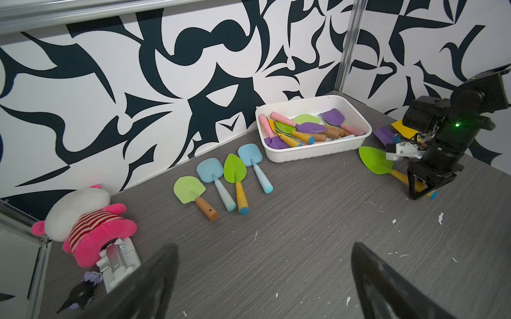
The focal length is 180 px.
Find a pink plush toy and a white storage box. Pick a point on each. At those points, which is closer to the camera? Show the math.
Pink plush toy: pixel (84, 223), depth ~ 38.3 cm
White storage box: pixel (314, 105), depth ~ 71.2 cm
Depths: 38.3 < 71.2
Closer: pink plush toy
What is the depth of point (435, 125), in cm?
39.0
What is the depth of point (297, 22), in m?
0.613
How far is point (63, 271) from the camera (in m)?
0.393
